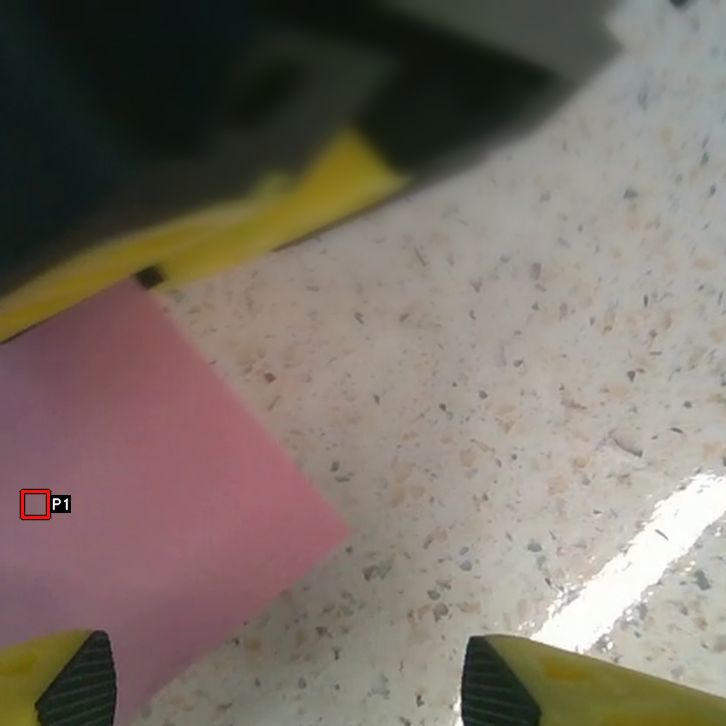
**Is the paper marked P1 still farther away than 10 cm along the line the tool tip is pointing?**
nope

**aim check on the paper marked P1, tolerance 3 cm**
nope

